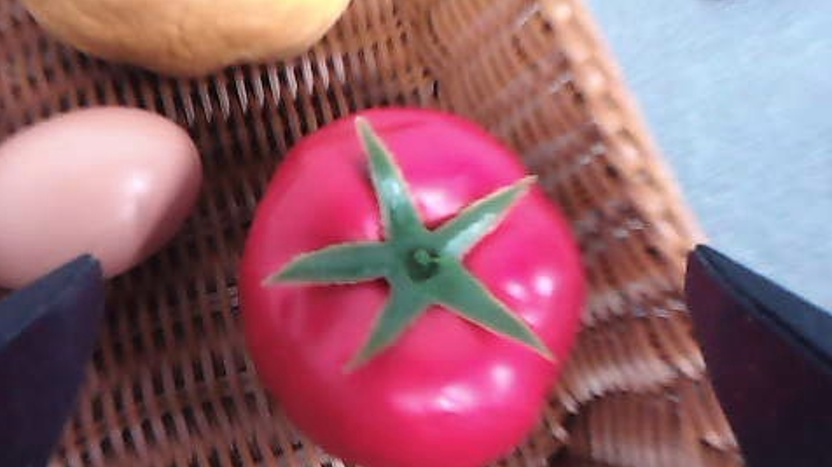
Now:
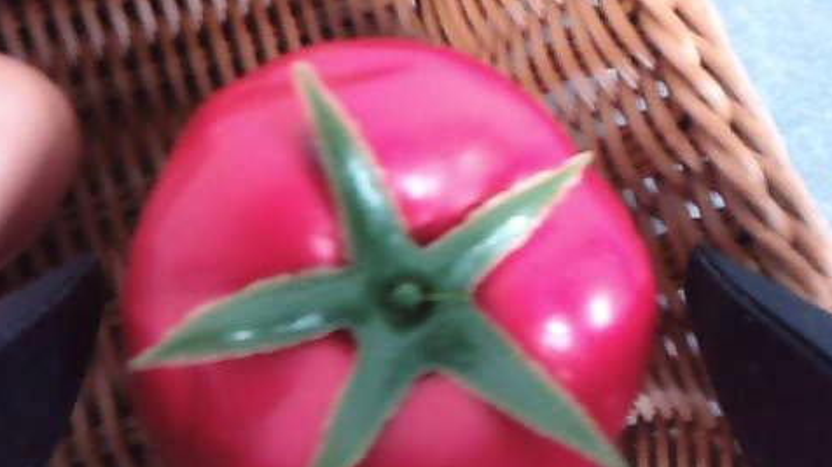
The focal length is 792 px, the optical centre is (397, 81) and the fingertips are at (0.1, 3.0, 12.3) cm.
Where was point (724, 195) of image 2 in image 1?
[638, 221]
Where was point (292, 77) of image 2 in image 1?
[354, 125]
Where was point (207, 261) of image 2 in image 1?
[300, 234]
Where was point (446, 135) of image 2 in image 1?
[447, 164]
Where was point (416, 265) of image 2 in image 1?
[427, 241]
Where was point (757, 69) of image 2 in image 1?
[694, 144]
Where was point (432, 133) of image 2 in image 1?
[439, 163]
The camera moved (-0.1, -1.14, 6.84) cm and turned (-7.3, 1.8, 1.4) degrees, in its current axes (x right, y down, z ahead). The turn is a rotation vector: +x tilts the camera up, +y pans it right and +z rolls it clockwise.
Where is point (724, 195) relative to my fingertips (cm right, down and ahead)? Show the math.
Same point in image 1: (638, 221)
Lens distortion: small
With the camera's turn undone = (638, 221) rotated by (7.3, -1.8, -1.4) degrees = (610, 112)
Shift in x = 610 - 724 = -114 px
Pixels from centre = 610 - 397 = 213 px
Depth = (focal length × move right - pixels from centre × move ahead) / shift = (792 × (-0.1) - 213 × 6.84) / (-114) = (-79.2 - 1456.92) / (-114) = -1536.12 / (-114) = 13.5 cm
Right of the camera = (x - centre x) × depth / focal length = (724 - 397) × 13.5 / 792 = 5.6 cm
Down from the camera = (y - centre y) × depth / focal length = (195 - 81) × 13.5 / 792 = 1.9 cm
From the fingertips = (right, down, depth) - fingertips = (5.6, 1.9, 13.5) - (0.1, 3.0, 12.3) = (5.5, -1.1, 1.2) cm
Between the fingers? no
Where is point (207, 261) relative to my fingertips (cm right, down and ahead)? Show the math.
Same point in image 1: (300, 234)
Lens distortion: small
With the camera's turn undone = (300, 234) rotated by (7.3, -1.8, -1.4) degrees = (279, 134)
Shift in y = 134 - 261 = -127 px
Pixels from centre = 134 - 81 = 53 px
Depth = (focal length × move down - pixels from centre × move ahead) / shift = (792 × (-1.14) - 53 × 6.84) / (-127) = (-902.88 - 362.52) / (-127) = -1265.4 / (-127) = 10.0 cm
Right of the camera = (x - centre x) × depth / focal length = (207 - 397) × 10.0 / 792 = -2.4 cm
Down from the camera = (y - centre y) × depth / focal length = (261 - 81) × 10.0 / 792 = 2.3 cm
From the fingertips = (right, down, depth) - fingertips = (-2.4, 2.3, 10.0) - (0.1, 3.0, 12.3) = (-2.5, -0.7, -2.3) cm
Between the fingers? maybe
